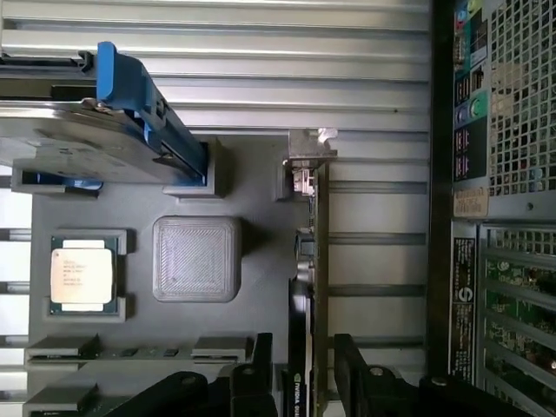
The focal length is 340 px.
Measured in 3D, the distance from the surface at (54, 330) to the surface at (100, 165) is 0.14m.
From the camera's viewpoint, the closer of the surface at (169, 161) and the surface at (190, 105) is the surface at (169, 161).
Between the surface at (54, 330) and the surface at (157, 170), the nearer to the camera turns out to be the surface at (157, 170).
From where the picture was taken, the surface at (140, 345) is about 0.25m away.
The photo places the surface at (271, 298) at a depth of 0.25m.
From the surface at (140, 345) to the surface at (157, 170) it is 0.14m.
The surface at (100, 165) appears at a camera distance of 0.18m.
